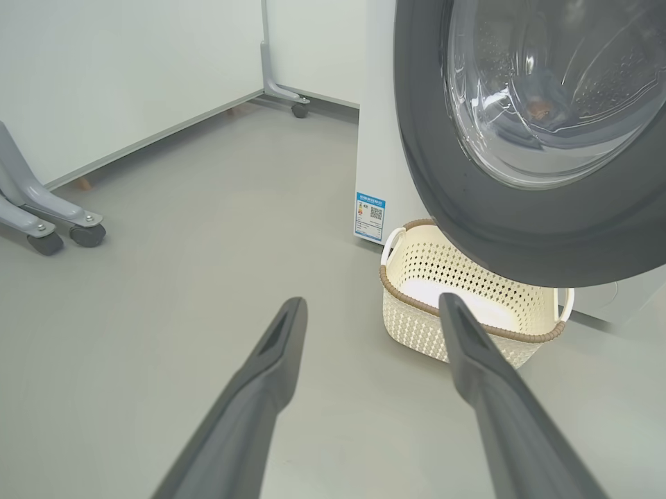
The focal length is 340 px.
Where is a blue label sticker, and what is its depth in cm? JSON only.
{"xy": [370, 205], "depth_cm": 68.9}
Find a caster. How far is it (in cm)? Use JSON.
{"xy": [86, 236], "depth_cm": 69.7}
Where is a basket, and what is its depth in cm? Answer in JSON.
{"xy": [429, 269], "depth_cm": 66.8}
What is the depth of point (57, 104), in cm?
70.1
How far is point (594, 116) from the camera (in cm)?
45.6
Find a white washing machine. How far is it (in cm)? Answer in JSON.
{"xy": [558, 101], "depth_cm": 47.3}
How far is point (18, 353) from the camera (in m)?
0.508
